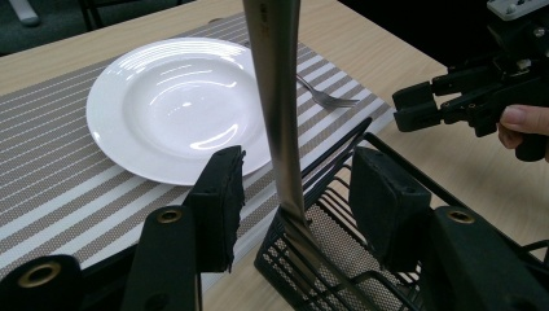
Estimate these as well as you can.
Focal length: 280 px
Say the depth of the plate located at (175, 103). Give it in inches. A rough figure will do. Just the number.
13
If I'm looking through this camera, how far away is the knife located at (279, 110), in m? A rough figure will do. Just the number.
0.08
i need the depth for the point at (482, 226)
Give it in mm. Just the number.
63
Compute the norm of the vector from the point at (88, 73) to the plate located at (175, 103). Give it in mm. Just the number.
121
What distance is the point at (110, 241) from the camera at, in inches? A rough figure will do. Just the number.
9
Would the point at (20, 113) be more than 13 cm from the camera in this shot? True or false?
true
